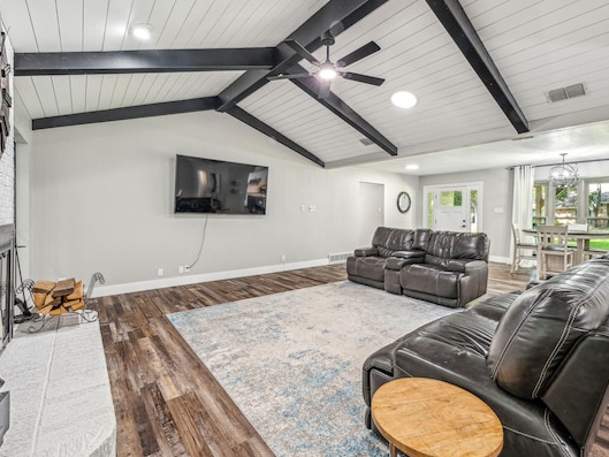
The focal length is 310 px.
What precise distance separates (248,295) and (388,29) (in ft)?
12.4

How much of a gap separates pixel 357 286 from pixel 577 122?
3.57m

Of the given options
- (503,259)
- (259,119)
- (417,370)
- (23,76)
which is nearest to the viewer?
(417,370)

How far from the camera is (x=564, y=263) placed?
5.13 metres

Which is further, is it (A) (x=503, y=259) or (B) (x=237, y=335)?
(A) (x=503, y=259)

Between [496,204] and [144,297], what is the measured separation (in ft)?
26.0

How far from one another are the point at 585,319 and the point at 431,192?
340 inches

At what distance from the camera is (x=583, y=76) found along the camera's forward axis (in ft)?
10.1

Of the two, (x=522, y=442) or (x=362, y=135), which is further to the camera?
(x=362, y=135)

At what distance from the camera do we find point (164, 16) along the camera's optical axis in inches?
101

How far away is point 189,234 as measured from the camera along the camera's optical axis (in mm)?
5361

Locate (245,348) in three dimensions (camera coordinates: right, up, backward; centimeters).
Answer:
(-53, -109, -288)

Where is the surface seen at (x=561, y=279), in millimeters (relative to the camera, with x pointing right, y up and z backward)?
(1203, -237, -1409)

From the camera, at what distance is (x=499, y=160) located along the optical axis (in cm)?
659

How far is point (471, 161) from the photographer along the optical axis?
6.78m

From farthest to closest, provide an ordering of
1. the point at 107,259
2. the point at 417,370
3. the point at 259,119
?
1. the point at 259,119
2. the point at 107,259
3. the point at 417,370

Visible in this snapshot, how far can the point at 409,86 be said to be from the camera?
3.97m

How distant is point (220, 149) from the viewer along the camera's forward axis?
18.6ft

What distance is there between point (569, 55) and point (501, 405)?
3.42 meters

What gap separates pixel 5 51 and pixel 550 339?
3.11m

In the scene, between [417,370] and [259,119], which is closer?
[417,370]

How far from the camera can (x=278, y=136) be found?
621 centimetres

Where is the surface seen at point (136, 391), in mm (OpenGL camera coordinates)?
(-1158, -1132, -2233)
